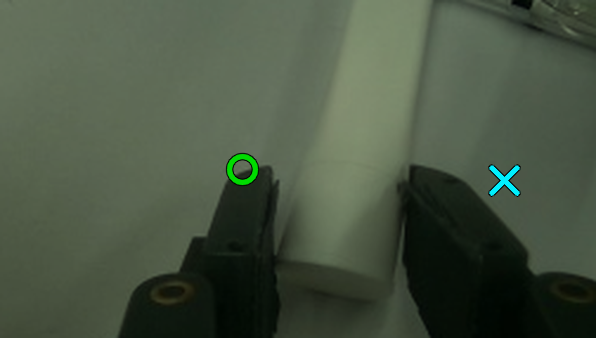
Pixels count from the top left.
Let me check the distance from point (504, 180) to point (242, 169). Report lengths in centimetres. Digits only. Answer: 6.4
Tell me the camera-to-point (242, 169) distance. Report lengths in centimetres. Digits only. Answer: 12.4
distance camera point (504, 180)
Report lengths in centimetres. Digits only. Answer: 12.6
